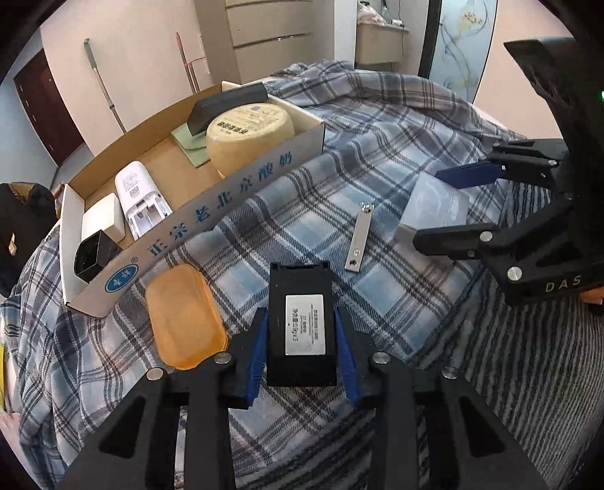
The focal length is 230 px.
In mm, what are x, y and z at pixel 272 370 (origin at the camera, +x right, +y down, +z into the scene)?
(-14, 55, 100)

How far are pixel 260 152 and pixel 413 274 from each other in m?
0.132

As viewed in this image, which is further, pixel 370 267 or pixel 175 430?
pixel 370 267

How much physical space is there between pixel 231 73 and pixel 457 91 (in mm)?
2158

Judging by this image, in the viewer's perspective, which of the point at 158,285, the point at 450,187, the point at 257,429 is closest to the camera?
the point at 257,429

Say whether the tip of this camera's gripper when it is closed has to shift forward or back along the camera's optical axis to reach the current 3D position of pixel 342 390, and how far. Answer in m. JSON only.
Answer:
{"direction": "back", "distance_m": 0.027}

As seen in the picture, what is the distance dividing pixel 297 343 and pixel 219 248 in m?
0.081

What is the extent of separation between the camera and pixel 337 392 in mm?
104

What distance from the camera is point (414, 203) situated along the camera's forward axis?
142mm

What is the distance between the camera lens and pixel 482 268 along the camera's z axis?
0.131 m

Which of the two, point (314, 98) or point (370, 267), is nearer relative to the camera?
point (370, 267)

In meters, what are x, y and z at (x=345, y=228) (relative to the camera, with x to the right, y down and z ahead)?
(0.030, -0.018, 0.158)

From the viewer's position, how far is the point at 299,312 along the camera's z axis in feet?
0.369

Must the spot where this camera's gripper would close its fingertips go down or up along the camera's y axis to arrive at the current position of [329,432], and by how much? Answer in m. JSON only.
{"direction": "down", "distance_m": 0.051}

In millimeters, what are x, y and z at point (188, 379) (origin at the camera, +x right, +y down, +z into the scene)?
(-40, 44, 66)

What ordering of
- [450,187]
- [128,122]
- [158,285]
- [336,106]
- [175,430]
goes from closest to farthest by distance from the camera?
[175,430], [158,285], [450,187], [336,106], [128,122]

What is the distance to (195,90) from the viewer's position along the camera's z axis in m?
0.992

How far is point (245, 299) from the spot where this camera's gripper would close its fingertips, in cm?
3.5

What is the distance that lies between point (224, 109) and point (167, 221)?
0.377 ft

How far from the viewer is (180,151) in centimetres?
21.2

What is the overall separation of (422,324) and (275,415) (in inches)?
3.87

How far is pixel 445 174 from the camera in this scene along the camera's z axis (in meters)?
0.150

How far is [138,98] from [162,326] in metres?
1.560

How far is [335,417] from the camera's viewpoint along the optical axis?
93 millimetres

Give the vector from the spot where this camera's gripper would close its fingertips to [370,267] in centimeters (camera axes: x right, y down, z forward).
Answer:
(4.3, -2.7, 1.2)

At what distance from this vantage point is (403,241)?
148 millimetres

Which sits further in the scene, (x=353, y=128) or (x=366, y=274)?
(x=353, y=128)
